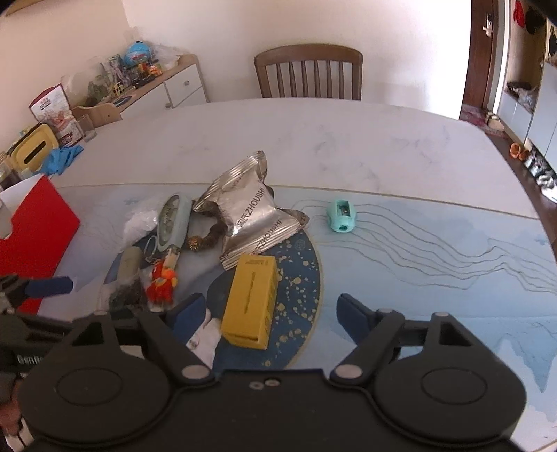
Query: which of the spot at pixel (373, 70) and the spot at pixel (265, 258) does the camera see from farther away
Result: The spot at pixel (373, 70).
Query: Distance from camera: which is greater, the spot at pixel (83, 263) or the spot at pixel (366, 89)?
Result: The spot at pixel (366, 89).
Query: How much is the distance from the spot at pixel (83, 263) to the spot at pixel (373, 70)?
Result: ~1212 mm.
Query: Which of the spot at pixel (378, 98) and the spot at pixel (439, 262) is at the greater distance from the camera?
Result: The spot at pixel (378, 98).
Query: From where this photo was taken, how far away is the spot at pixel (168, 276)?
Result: ~232 mm.
